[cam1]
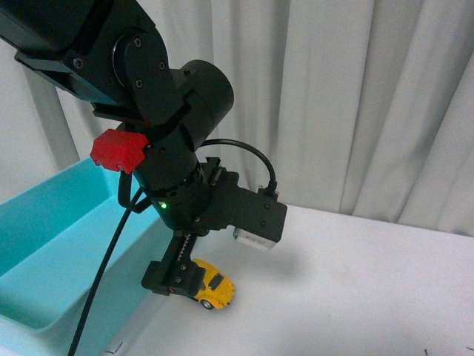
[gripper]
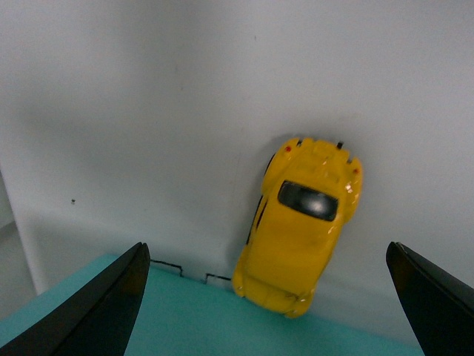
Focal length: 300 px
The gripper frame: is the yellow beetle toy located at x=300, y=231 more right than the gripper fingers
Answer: yep
